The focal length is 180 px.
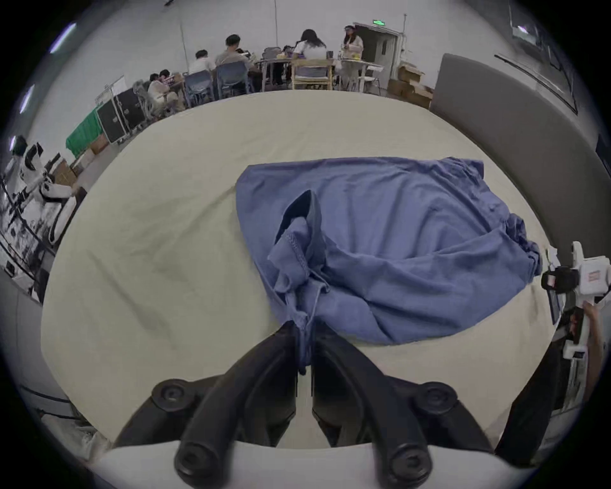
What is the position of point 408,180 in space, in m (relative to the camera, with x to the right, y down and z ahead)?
(0.206, -0.131, 0.314)

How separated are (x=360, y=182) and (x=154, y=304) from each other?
1.249 feet

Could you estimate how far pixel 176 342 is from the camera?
0.160 metres

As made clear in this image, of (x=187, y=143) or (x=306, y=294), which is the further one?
(x=187, y=143)

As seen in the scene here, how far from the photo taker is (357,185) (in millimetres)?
299

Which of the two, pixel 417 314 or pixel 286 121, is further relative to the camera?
pixel 286 121

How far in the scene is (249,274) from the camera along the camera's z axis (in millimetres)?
211

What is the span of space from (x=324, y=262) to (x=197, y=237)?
191mm

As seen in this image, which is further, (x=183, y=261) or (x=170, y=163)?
(x=170, y=163)

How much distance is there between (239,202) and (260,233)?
0.075 meters

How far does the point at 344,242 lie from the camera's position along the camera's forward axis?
0.232 meters

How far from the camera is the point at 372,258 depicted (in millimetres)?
194

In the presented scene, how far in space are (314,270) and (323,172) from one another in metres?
0.209

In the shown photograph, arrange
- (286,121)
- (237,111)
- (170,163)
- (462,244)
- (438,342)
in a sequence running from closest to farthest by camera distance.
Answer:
(438,342), (462,244), (170,163), (286,121), (237,111)

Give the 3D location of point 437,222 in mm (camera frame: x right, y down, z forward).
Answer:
(223, -39, 255)

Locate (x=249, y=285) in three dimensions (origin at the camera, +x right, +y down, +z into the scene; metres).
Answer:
(-0.066, 0.047, 0.203)

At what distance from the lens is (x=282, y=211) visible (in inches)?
9.99

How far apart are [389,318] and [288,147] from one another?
1.270 ft

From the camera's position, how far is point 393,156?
1.227 feet

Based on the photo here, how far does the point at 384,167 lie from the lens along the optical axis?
0.340 metres

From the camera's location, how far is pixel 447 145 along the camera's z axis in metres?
0.473

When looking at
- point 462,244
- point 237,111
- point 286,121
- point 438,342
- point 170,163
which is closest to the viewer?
point 438,342

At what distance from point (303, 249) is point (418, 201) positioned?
24.2 centimetres
